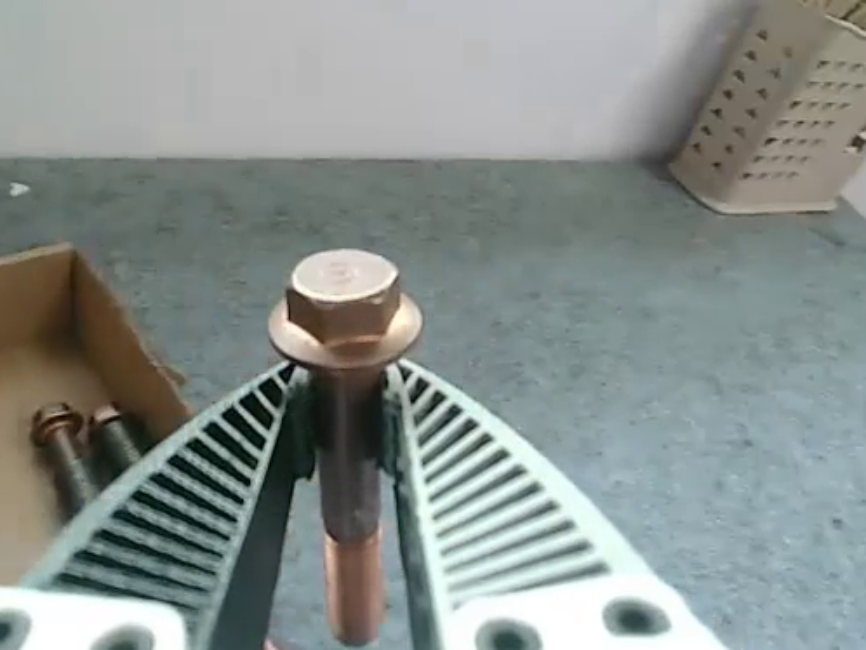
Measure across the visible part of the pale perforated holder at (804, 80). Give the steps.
Physical size ≈ 16.1 cm
Edge pixels: (746, 213), (848, 23)
Size in the image = √((848 − 746)² + (213 − 23)²) = 216 px
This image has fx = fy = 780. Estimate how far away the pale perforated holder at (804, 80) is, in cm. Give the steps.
Depth = focal length × physical size ÷ size in the image = 780 × 16.1 ÷ 216 = 58.1 cm
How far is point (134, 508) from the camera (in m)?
0.096
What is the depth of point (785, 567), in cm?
36.7
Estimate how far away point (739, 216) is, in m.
0.638
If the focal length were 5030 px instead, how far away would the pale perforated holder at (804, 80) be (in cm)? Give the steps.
Depth = focal length × physical size ÷ size in the image = 5030 × 16.1 ÷ 216 = 374.9 cm
